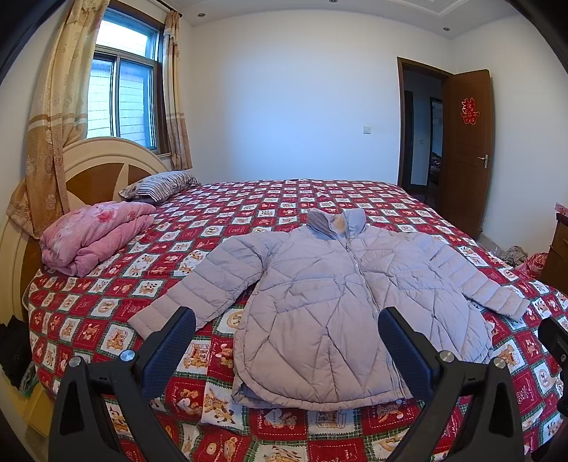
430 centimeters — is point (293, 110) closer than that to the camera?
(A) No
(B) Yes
(B)
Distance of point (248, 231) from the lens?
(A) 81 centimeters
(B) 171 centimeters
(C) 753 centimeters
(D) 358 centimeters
(A)
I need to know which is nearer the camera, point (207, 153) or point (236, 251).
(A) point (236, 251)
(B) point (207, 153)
(A)
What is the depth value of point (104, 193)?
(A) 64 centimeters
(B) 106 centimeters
(B)
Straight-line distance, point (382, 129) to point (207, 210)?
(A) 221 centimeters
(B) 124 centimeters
(A)
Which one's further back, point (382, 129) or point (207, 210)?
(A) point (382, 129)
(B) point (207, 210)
(A)
